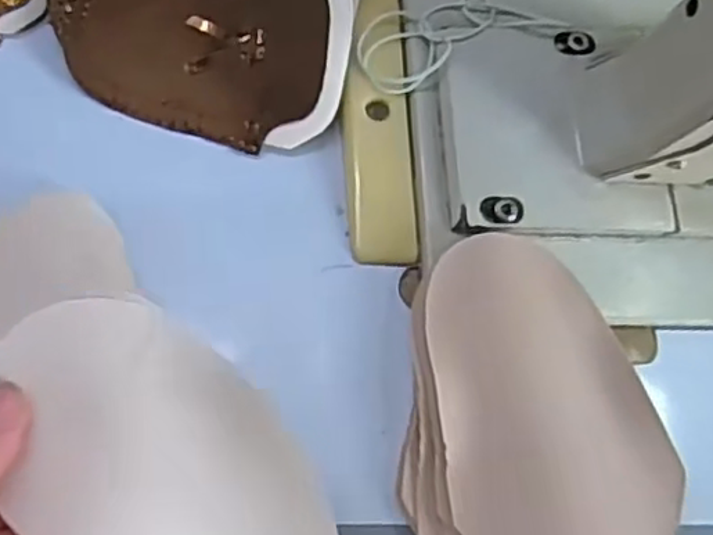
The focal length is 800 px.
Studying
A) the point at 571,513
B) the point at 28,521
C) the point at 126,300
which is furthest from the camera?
the point at 571,513

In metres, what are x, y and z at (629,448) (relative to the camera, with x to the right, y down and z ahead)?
(0.103, 0.069, 0.341)

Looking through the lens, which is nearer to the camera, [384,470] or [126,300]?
[126,300]

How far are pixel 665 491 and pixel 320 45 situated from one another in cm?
23.1

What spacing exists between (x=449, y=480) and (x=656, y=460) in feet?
0.269

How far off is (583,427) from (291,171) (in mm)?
162

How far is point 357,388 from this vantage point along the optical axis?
34.5 centimetres

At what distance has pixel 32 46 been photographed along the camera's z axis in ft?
1.210

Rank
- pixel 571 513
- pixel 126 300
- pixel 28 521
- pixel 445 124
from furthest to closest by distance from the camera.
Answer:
pixel 445 124
pixel 571 513
pixel 126 300
pixel 28 521

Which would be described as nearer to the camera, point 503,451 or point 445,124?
point 503,451

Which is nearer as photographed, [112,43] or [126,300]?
[126,300]

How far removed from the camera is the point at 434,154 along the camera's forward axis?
37.8cm

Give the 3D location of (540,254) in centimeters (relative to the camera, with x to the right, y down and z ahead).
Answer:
(7.8, -0.7, 37.1)

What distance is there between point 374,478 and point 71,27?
0.793 ft

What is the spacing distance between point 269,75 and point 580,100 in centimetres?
14.4

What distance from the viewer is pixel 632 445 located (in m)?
0.342

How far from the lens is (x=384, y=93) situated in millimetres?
385

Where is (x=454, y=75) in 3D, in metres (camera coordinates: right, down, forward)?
(0.045, -0.090, 0.384)

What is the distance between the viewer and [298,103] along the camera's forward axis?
0.371 metres

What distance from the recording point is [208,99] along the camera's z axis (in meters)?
0.365

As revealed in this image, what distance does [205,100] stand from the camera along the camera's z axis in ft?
1.198

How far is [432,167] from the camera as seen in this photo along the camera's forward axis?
377 mm

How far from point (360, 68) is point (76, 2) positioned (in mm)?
138
